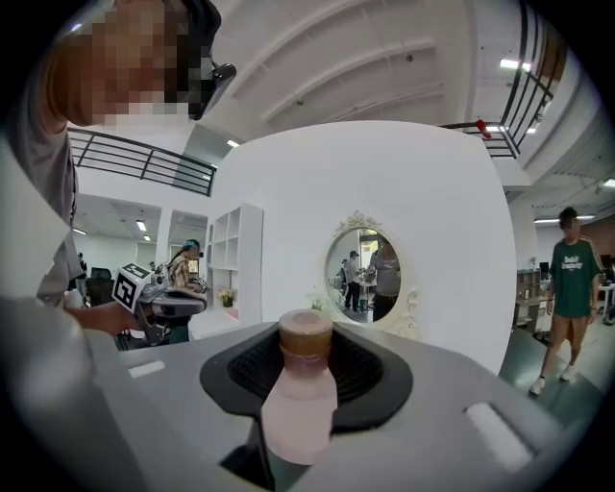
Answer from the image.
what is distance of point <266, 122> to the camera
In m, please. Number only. 4.42
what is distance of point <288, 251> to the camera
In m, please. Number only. 1.24
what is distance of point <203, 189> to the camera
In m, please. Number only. 3.11
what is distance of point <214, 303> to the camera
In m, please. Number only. 1.65
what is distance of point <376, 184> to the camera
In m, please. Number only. 0.85
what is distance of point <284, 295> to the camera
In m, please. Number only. 1.22
